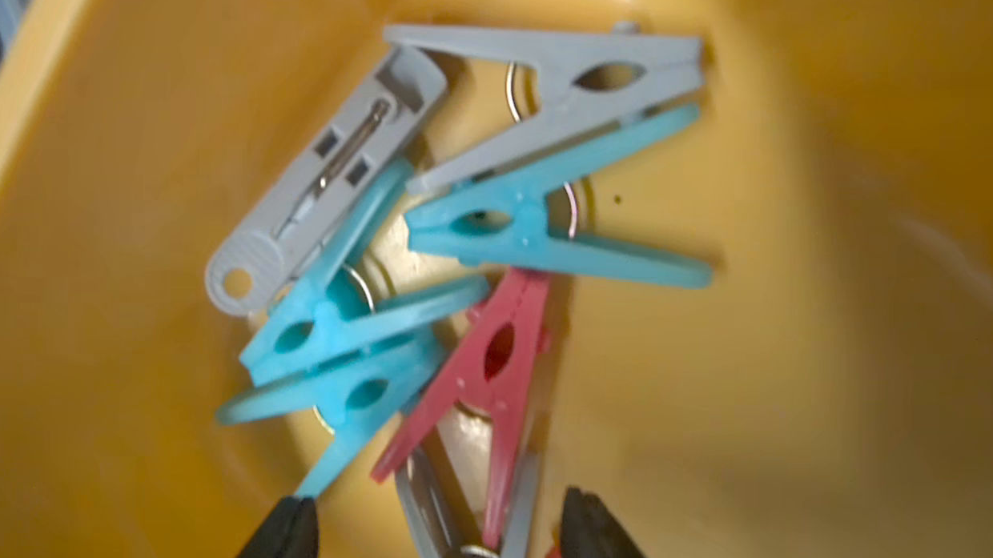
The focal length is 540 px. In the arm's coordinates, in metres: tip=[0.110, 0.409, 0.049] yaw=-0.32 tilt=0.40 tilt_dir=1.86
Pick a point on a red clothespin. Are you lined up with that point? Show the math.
Red clothespin: at (487, 381)
Going straight down, the gripper lands at: (473, 444)
Error right in the image ≈ 0.004 m
Error up in the image ≈ 0.018 m
Image right, in the arm's axes = (cos(yaw), sin(yaw)) = (cos(-0.32), sin(-0.32)) = (0.949, -0.315)
Image up, in the arm's axes = (-sin(yaw), cos(yaw)) = (0.315, 0.949)
Move = error right × image right + error up × image up = 0.004 × (0.949, -0.315) + 0.018 × (0.315, 0.949) = (0.009, 0.016) m
Target = tip + move = (0.110, 0.409) + (0.009, 0.016) = (0.119, 0.425) m
Length of the move = √(0.009² + 0.016²) = 0.018 m
Lined up (within 0.02 m)? 0.018 < 0.02, so yes
